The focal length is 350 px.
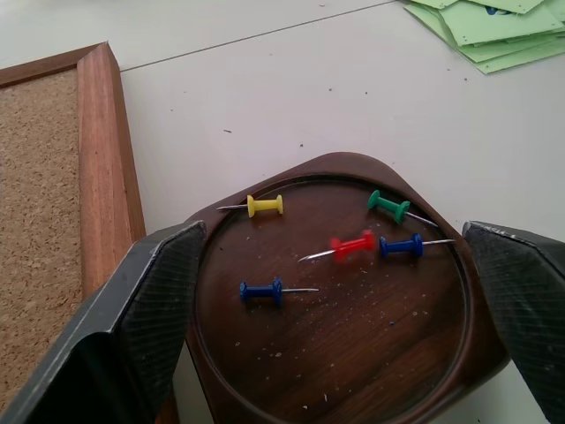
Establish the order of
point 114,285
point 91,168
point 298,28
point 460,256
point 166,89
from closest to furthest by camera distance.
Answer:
1. point 114,285
2. point 460,256
3. point 91,168
4. point 166,89
5. point 298,28

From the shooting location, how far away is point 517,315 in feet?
0.25

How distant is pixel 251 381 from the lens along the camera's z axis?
0.10m

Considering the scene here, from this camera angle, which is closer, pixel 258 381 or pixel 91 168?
pixel 258 381

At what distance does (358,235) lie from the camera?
5.12 inches

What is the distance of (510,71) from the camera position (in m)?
0.19

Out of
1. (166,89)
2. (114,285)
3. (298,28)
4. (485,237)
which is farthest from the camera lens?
(298,28)

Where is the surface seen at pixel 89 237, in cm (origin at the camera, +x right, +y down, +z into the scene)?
(-7.0, 1.0, 12.7)

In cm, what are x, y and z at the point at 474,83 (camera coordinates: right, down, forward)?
(10.7, -6.9, 18.7)

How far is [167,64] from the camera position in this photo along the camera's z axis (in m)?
0.22

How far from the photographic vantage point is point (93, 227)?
0.424 ft

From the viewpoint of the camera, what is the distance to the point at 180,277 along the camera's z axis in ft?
0.27

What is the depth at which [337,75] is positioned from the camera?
20.0cm

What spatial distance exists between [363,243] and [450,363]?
0.05 metres

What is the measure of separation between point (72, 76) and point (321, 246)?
0.580 ft

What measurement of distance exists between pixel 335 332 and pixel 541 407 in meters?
0.05

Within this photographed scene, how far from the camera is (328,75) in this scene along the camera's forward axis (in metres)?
0.20

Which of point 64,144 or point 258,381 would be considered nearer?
point 258,381

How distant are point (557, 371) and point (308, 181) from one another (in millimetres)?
100

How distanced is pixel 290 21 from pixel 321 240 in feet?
0.60

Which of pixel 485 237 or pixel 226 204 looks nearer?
pixel 485 237

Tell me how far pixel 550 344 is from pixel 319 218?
0.08 meters

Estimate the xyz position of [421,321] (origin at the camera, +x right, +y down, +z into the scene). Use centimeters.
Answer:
(4.5, 3.5, 10.8)
